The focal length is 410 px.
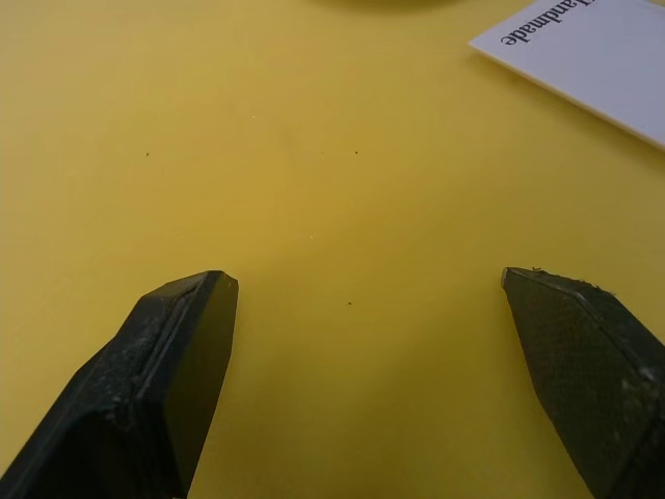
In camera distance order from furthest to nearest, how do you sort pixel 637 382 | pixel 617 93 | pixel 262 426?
pixel 617 93
pixel 262 426
pixel 637 382

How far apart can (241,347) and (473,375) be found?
0.184ft

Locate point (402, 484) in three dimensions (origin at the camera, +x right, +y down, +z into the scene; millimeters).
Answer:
(15, 48, 83)

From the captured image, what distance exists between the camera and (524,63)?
0.148 meters

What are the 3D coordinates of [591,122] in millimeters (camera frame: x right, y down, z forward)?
(91, -44, 139)

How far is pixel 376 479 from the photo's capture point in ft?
0.274

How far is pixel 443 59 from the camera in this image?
0.165 m

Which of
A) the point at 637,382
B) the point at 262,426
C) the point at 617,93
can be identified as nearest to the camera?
the point at 637,382

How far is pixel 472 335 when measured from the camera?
10.1 centimetres

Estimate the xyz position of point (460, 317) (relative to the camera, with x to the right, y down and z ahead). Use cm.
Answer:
(3.4, 1.7, 10.4)

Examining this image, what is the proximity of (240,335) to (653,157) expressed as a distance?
138mm

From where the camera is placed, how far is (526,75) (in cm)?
14.6

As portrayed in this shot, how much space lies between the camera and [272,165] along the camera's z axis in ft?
0.458

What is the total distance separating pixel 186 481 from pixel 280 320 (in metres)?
0.046

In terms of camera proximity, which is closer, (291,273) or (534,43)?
(291,273)

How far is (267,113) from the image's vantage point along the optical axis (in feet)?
0.508

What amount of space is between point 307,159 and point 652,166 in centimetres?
11.0

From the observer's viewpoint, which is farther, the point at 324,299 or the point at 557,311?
the point at 324,299

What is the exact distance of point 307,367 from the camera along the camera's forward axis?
99 millimetres

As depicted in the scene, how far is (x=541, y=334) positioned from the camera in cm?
8.2

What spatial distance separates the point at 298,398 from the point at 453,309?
0.045 m

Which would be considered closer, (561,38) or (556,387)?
(556,387)
